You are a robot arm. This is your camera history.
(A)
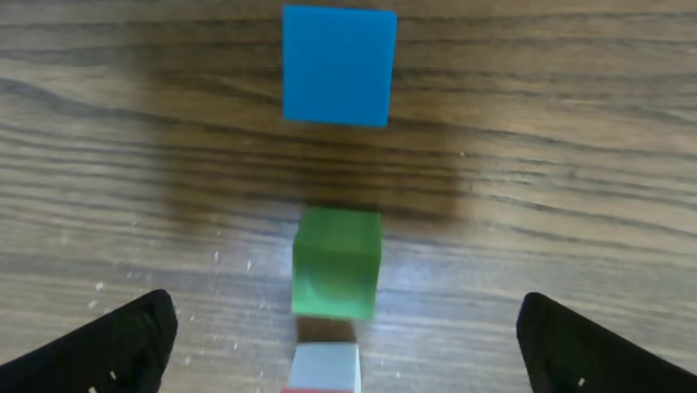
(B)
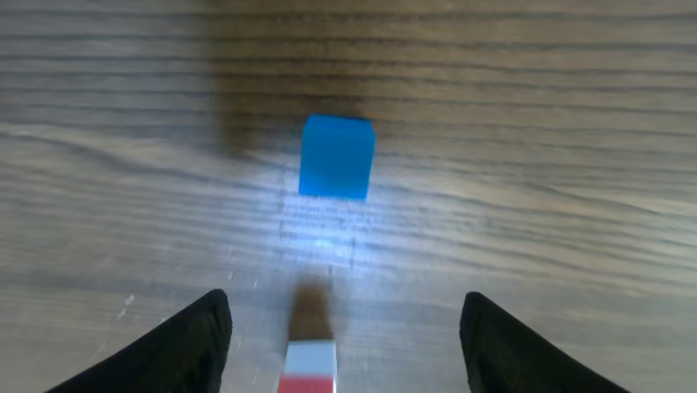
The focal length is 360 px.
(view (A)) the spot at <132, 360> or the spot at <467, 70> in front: spot at <132, 360>
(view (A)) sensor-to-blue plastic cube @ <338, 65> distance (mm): 85
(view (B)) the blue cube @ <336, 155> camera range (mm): 132
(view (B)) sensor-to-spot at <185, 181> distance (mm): 160
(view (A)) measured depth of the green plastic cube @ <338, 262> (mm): 104
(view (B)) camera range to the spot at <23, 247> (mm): 168
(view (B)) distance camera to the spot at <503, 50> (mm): 150
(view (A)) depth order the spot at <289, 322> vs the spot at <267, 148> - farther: spot at <289, 322>
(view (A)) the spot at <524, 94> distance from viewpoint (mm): 110
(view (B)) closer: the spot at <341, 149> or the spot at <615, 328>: spot at <341, 149>
